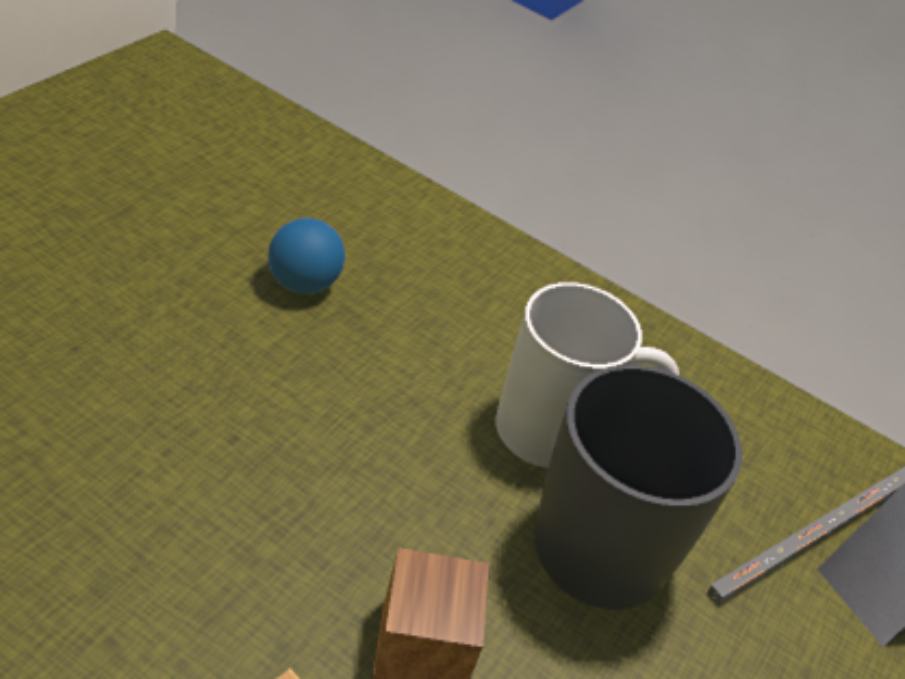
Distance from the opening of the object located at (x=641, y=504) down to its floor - 9.9cm
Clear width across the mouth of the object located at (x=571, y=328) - 6.7cm
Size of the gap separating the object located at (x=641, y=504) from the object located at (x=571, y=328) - 0.9cm
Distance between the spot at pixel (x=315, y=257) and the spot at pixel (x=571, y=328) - 17.5cm
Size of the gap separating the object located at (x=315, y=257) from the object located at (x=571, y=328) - 13.8cm
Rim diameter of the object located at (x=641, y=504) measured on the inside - 9.0cm
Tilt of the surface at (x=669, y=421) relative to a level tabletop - 88 degrees
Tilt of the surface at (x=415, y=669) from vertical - 0 degrees
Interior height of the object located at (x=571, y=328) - 9.1cm
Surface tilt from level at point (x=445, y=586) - 0 degrees
